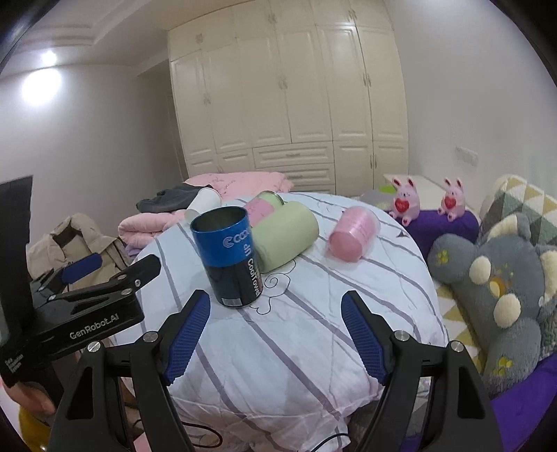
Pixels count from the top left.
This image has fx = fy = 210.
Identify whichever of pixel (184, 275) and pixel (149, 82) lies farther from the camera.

pixel (149, 82)

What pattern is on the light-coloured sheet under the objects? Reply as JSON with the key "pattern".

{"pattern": "stripes"}

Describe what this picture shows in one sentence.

A black gripper reaches over a striped sheet holding a dark blue and black cup-like object and some pink and green items, with plush toys to the right and tall white cupboards behind.

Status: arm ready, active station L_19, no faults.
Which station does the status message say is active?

Station L_19

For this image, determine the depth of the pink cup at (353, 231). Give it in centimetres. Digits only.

26.5

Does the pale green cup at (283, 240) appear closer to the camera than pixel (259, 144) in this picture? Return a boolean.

True

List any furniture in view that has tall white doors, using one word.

Wardrobe

